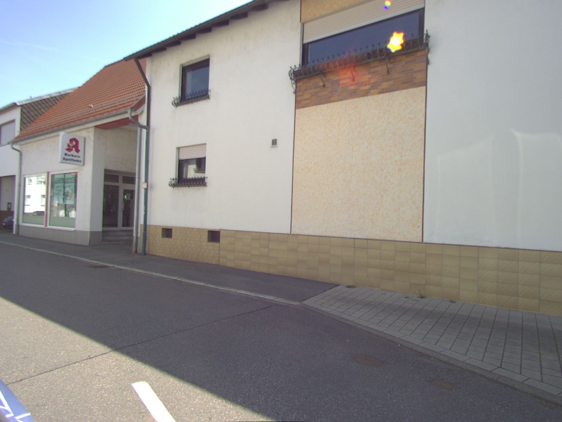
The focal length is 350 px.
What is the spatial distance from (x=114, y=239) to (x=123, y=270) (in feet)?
22.3

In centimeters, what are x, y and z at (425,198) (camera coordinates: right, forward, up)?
(291, 710, 25)

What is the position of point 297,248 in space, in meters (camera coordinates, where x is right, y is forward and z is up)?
(0.41, 8.70, -0.90)

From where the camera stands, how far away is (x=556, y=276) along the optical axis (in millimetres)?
5841

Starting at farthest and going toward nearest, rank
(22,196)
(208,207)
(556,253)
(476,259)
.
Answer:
(22,196)
(208,207)
(476,259)
(556,253)

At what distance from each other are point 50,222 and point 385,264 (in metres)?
16.8

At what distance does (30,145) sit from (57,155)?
3616mm

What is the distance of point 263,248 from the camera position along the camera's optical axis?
9.29 metres

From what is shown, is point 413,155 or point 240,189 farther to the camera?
point 240,189

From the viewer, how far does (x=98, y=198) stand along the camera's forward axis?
15.2 meters

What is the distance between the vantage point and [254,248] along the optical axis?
31.1 ft

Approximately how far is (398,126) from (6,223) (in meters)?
23.5

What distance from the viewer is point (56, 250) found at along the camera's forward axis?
1386 centimetres

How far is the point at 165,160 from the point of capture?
11.9 metres

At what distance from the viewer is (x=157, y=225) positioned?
12.1m

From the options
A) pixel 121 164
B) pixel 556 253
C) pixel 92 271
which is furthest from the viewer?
pixel 121 164

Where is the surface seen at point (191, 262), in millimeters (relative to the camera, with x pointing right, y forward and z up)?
(-2776, 10838, -1549)

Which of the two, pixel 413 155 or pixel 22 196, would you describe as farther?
pixel 22 196

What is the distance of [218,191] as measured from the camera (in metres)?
10.4

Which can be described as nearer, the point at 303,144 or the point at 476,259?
the point at 476,259

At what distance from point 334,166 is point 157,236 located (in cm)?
695

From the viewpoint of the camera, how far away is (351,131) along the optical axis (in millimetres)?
8043

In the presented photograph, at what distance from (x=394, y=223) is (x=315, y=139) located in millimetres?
2753
